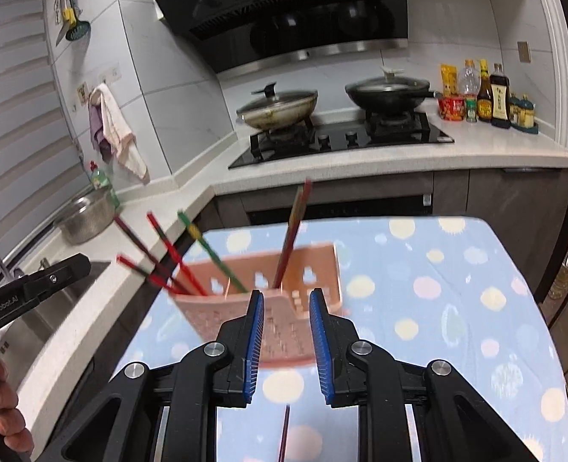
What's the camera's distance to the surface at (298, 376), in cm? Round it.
About 30 cm
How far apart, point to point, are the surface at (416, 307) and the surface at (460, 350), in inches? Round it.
About 4 in
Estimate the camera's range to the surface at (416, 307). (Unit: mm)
About 338 mm
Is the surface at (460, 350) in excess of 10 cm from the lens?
Yes
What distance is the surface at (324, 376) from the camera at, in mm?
About 71 mm
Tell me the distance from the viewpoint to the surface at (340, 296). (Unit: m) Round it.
About 0.27 m
